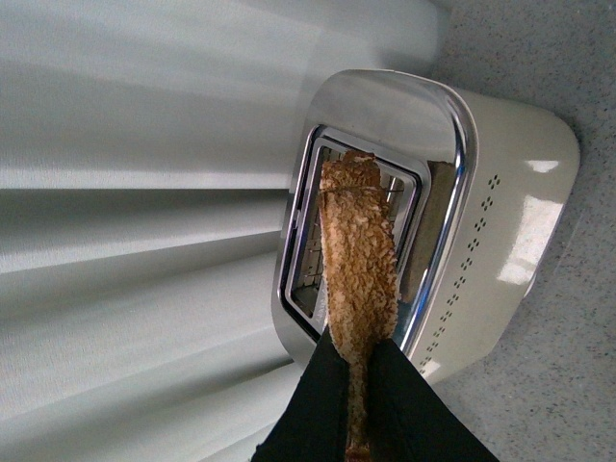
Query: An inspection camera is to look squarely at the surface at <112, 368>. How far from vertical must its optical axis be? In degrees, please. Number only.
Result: 87
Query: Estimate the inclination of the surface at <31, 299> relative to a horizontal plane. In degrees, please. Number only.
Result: 68
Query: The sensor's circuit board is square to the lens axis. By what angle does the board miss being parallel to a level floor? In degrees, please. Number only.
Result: 55
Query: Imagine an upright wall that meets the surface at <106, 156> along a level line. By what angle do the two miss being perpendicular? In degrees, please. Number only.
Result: 87
